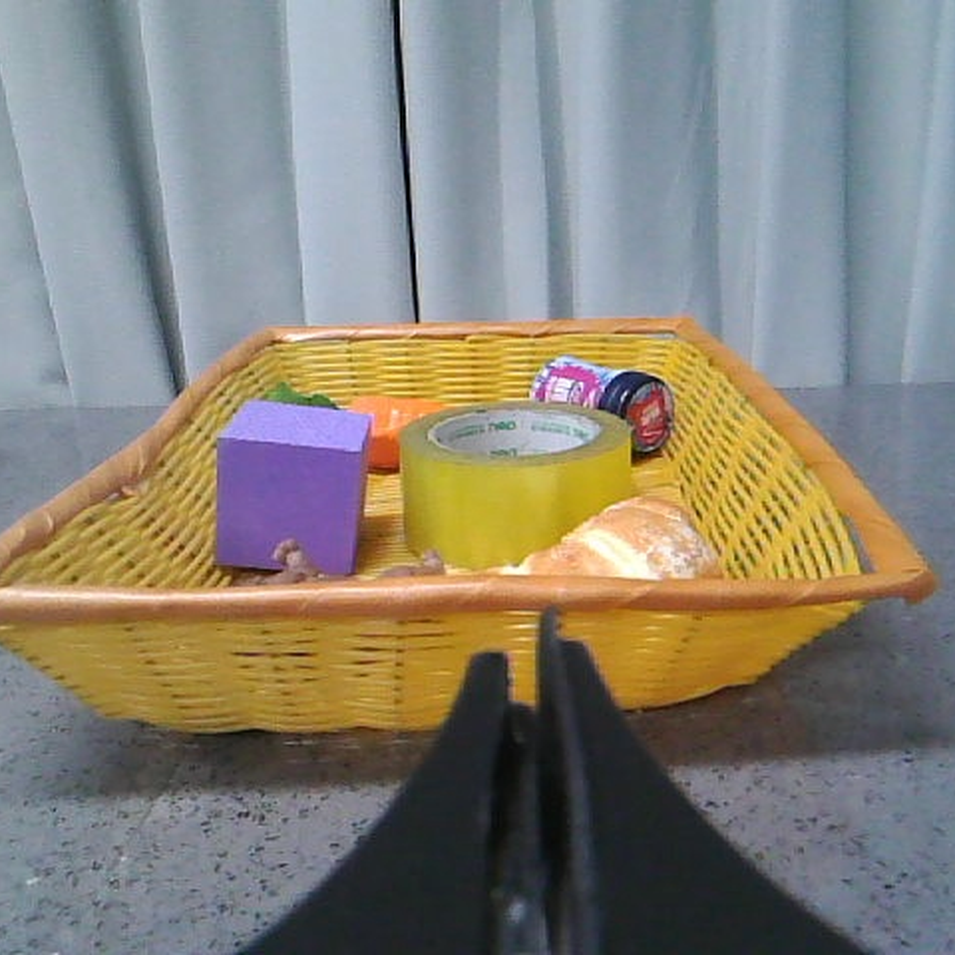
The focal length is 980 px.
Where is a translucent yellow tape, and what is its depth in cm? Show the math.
Pixel: (520, 484)
Edge pixels: (403, 494), (633, 473)
Span in pixels = √((633 - 403)² + (494 - 473)²) = 231 px
Physical span ≈ 10.4 cm
Distance from the camera = focal length · physical span / span in pixels = 980 · 10.4 / 231 = 44.1 cm
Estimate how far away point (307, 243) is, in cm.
74.9
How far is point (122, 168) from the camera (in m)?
0.739
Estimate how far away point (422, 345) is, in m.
0.622
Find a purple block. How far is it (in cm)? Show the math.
Pixel: (295, 488)
Edge pixels: (218, 481), (365, 493)
Span in pixels = √((365 - 218)² + (493 - 481)²) = 147 px
Physical span ≈ 6.1 cm
Distance from the camera = focal length · physical span / span in pixels = 980 · 6.1 / 147 = 40.7 cm
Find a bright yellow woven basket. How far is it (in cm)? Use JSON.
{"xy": [420, 647], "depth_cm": 28.0}
